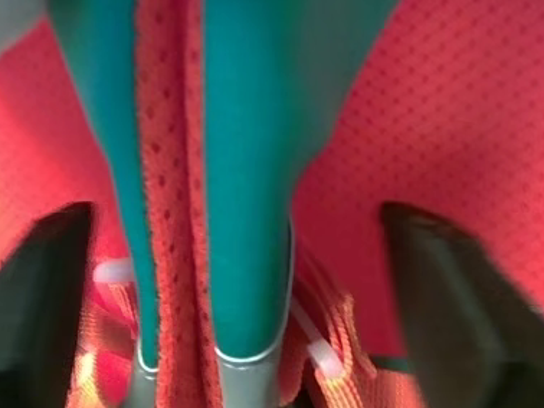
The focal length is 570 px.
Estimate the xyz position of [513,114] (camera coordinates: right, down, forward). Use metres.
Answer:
(0.046, -0.017, 0.116)

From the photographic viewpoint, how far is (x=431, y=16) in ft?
0.353

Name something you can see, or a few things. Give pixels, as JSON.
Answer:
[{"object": "teal strap", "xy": [258, 132]}]

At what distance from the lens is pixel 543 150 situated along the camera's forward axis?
11.9 cm

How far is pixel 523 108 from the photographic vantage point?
0.115m

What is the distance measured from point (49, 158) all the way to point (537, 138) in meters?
0.114

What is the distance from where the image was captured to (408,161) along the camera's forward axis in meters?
0.122

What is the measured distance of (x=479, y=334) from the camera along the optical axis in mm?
90

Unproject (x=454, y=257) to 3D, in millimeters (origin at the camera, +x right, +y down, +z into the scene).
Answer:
(32, 9, 105)

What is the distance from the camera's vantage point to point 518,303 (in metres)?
0.096

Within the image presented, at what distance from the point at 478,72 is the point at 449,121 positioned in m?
0.011

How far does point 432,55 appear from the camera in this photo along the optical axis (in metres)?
0.111

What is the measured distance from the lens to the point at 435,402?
0.342 ft
